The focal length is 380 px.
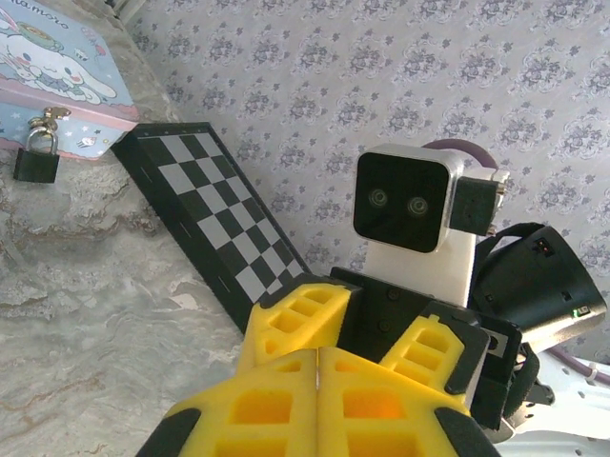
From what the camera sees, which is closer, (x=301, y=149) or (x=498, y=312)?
(x=498, y=312)

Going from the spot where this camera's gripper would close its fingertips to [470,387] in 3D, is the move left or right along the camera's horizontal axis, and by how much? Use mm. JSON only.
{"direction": "right", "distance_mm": 47}

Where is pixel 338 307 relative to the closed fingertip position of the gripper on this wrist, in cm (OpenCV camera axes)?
(1.0, -0.4, 5.6)

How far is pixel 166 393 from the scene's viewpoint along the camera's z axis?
343mm

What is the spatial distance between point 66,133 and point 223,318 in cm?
25.9

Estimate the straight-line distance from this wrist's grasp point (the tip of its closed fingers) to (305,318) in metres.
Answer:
0.044

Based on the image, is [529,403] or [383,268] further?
[529,403]

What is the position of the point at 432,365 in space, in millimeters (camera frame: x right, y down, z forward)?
(39, 43, 118)

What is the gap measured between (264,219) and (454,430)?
0.539 metres

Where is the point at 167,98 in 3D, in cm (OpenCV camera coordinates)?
(-23.6, -21.7, 61.7)

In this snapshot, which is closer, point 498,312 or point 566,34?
point 498,312

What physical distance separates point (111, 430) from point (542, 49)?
68.9 cm

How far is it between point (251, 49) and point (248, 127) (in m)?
0.133

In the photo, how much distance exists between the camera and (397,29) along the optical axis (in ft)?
1.901

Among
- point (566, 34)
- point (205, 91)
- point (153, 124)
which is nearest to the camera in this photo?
point (153, 124)

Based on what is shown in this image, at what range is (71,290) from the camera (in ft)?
1.053

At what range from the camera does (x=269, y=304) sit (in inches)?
5.60

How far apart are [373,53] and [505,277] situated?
494 millimetres

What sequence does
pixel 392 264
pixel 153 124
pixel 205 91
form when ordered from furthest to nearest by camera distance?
1. pixel 205 91
2. pixel 153 124
3. pixel 392 264

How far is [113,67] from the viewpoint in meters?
0.407

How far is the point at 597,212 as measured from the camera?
559 millimetres

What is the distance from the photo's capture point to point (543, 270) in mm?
205

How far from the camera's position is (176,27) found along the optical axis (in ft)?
2.236

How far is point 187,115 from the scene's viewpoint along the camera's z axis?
715 mm

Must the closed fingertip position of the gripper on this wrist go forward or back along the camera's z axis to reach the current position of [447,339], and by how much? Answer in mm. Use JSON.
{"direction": "forward", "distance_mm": 35}

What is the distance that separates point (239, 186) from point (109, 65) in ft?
0.768

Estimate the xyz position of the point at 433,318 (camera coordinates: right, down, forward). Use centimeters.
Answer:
(4.7, 3.4, 14.1)
